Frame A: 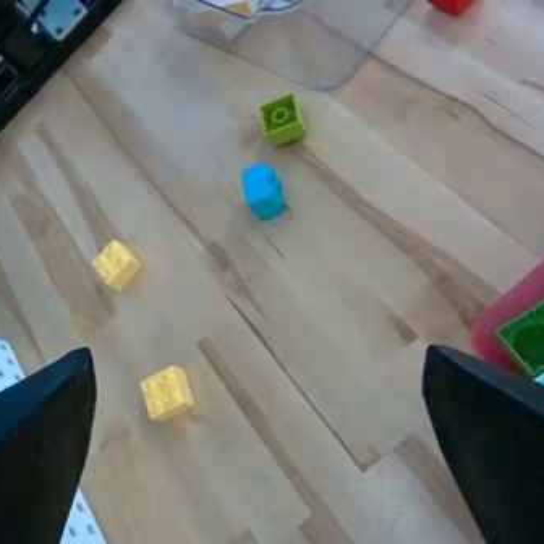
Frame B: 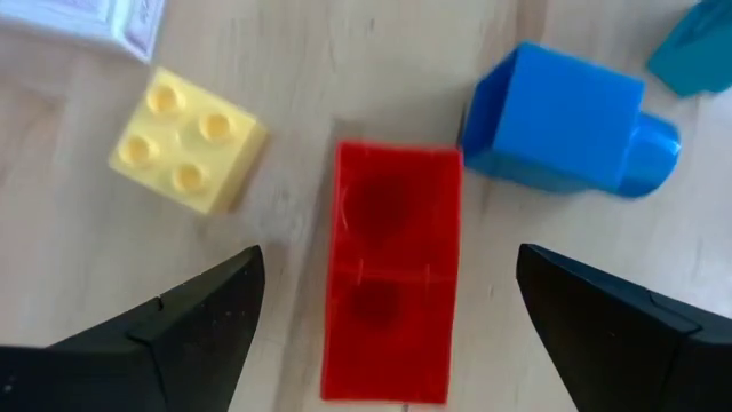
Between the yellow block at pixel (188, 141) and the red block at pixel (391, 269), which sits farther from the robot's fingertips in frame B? yellow block
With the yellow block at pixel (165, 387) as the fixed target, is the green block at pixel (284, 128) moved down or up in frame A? down
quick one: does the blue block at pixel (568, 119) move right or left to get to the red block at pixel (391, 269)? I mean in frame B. left
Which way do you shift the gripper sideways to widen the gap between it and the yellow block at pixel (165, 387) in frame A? right
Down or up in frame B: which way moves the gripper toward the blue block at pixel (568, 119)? up
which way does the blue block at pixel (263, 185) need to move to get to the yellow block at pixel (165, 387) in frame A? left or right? left
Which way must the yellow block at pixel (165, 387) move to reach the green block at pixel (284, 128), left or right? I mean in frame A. right
